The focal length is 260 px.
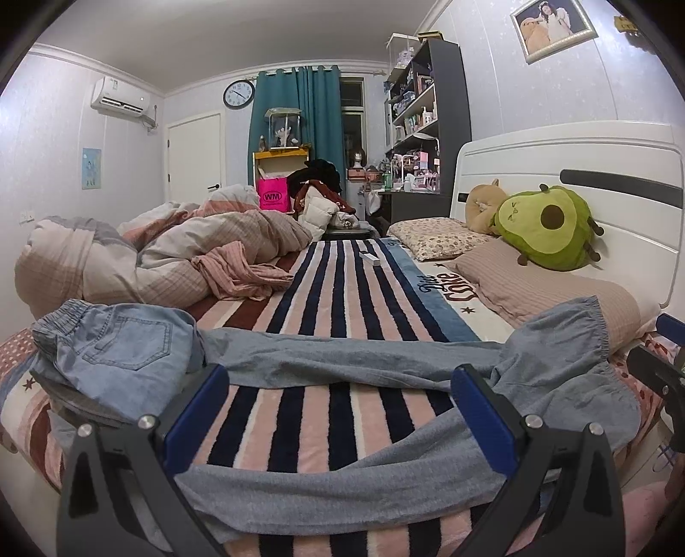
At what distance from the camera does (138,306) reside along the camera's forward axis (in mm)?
331

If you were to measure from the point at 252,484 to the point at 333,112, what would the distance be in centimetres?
330.2

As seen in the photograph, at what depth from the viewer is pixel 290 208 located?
9.000ft

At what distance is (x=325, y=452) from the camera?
25.6 centimetres

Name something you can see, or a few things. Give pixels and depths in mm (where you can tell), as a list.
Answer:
- grey pants (343,364): 393 mm
- striped blanket (343,279): 864 mm
- blue denim pants (116,347)

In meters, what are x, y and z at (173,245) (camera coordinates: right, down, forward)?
(-0.492, -0.127, 0.651)

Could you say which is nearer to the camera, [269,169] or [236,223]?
[236,223]

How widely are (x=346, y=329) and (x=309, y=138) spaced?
9.322ft

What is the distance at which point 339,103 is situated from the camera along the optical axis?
2.555 m

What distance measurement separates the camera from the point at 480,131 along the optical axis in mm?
1299

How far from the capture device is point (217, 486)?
0.600 ft

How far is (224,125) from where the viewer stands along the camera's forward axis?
8.589 feet

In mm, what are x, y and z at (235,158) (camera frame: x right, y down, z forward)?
(-1311, -1616, 2786)

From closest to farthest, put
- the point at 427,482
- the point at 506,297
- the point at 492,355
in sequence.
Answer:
the point at 427,482 → the point at 492,355 → the point at 506,297

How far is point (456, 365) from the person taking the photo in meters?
0.373

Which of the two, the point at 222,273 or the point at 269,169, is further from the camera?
the point at 269,169

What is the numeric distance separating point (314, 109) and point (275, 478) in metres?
3.320

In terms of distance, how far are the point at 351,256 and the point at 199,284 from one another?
2.154 ft
